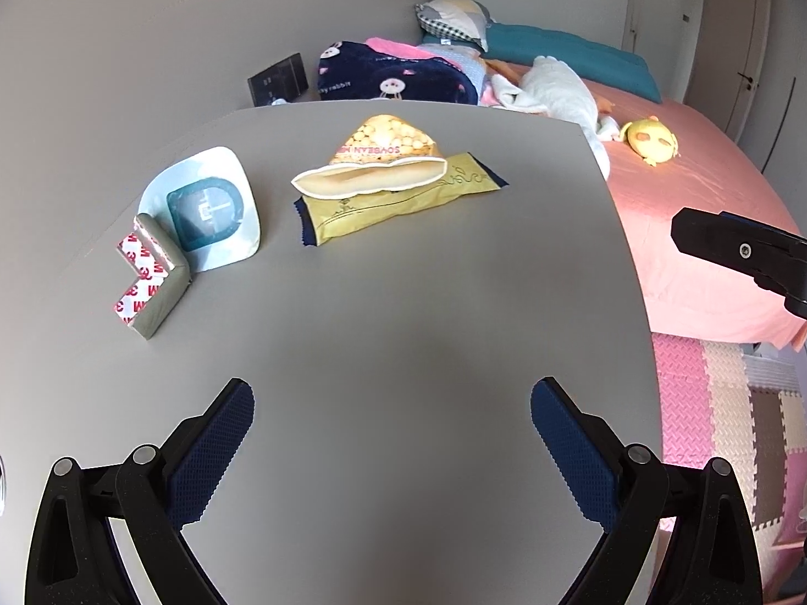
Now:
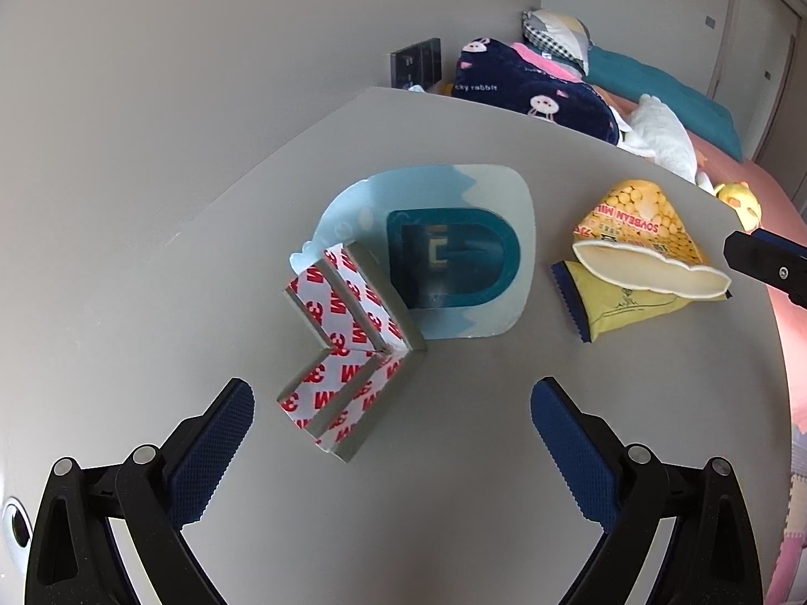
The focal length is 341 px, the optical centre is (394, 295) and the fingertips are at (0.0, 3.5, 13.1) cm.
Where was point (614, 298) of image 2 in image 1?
[332, 208]
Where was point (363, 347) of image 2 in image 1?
[161, 275]
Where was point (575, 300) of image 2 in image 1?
[308, 219]
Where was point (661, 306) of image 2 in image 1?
[387, 207]
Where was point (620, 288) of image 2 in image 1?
[335, 200]
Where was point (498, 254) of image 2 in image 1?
[231, 202]
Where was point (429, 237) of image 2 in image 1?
[194, 203]
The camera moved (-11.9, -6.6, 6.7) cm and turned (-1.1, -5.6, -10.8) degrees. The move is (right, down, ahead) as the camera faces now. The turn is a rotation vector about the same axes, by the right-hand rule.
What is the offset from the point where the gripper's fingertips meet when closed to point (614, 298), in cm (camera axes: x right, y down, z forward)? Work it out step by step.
In image 1: (332, 208)
Lens distortion: too large to triangulate
Depth: about 14.6 cm
Right of the camera: about 11.2 cm
Down from the camera: about 0.1 cm
Offset = (right, down, depth) - fingertips = (11.2, 0.1, 14.6) - (0.0, 3.5, 13.1) = (11.2, -3.4, 1.5) cm
Between the fingers? no
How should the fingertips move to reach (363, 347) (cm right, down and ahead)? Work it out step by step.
In image 1: (161, 275)
Lens distortion: too large to triangulate
Depth: about 13.4 cm
Right of the camera = (x - centre x) * depth / focal length = (363 - 394) * 13.4 / 341 = -1.2 cm
Down from the camera = (y - centre y) * depth / focal length = (347 - 295) * 13.4 / 341 = 2.0 cm
Offset = (right, down, depth) - fingertips = (-1.2, 2.0, 13.4) - (0.0, 3.5, 13.1) = (-1.2, -1.5, 0.3) cm
Between the fingers? maybe
